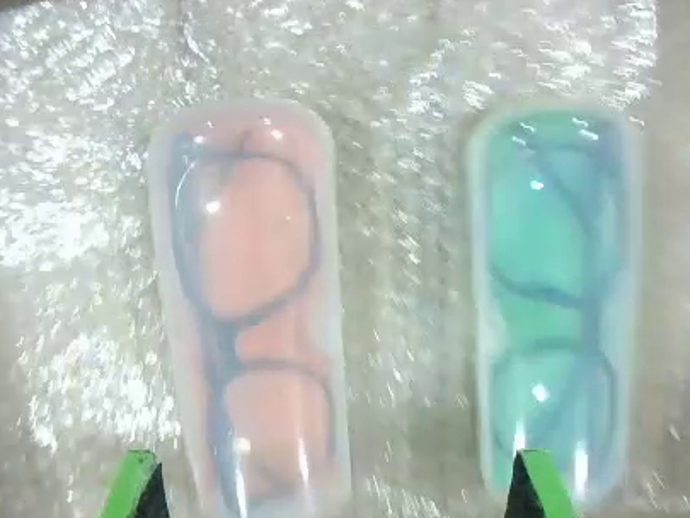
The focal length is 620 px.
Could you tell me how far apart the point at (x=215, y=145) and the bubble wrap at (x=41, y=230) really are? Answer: 0.076 m
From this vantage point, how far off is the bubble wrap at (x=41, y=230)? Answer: 0.219 m
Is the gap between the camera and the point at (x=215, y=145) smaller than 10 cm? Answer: no
